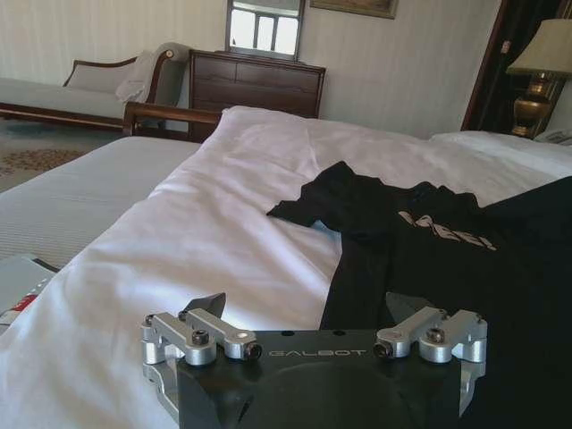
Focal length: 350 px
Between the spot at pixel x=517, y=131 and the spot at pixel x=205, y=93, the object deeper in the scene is the spot at pixel x=205, y=93.
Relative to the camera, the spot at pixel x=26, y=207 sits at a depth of 0.81 meters.
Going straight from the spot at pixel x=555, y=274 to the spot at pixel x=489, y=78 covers 3.54 meters.
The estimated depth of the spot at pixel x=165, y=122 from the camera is 3.43 meters.
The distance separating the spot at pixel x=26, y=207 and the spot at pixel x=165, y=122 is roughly 2.84 meters.
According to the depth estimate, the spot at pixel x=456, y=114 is 3.57 meters from the camera.
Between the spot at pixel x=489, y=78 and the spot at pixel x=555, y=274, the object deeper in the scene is the spot at pixel x=489, y=78.
